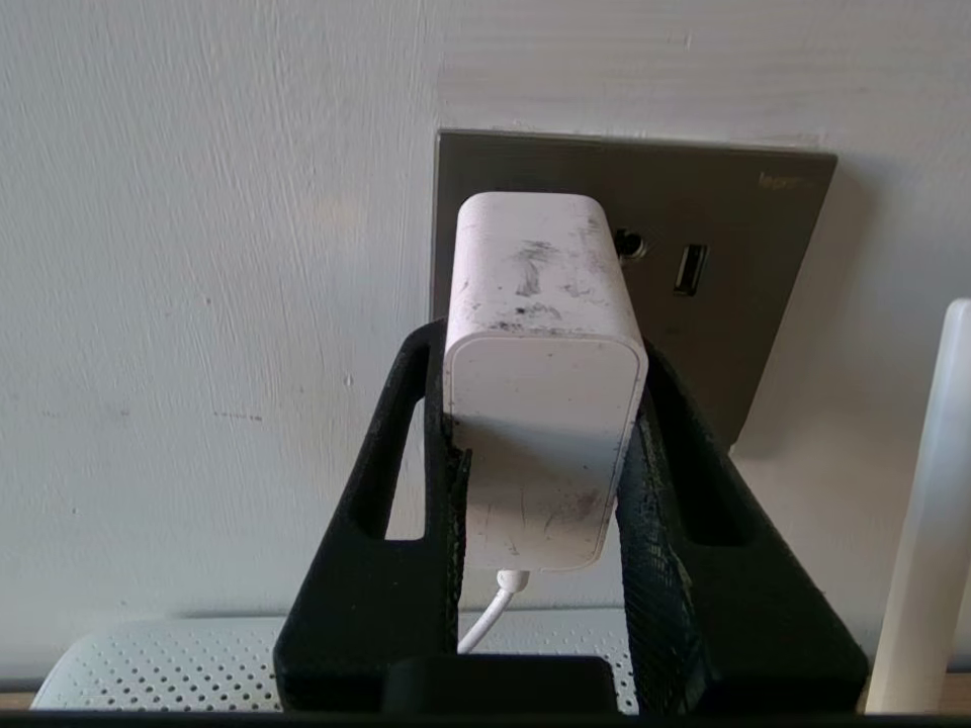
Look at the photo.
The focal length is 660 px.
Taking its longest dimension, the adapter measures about 0.07 m.
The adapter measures 0.03 m across.
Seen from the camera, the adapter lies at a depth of 0.10 m.
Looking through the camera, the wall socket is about 0.15 m away.
